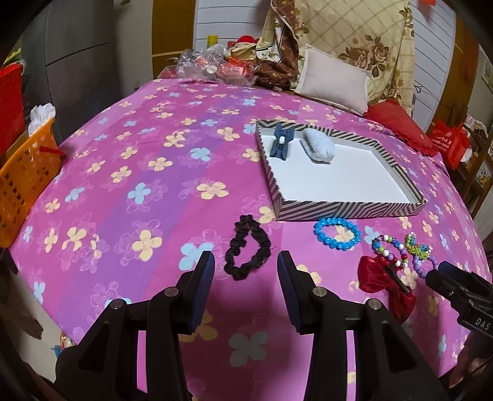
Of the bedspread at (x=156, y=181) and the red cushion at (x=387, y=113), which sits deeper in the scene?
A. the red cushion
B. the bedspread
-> A. the red cushion
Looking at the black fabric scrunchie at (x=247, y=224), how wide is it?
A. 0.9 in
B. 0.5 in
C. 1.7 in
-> C. 1.7 in
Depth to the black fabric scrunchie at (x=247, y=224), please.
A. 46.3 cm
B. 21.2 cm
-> B. 21.2 cm
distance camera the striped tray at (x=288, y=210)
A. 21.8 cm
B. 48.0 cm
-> A. 21.8 cm
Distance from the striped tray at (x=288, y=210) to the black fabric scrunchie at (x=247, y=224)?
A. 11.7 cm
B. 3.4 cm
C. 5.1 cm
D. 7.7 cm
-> C. 5.1 cm
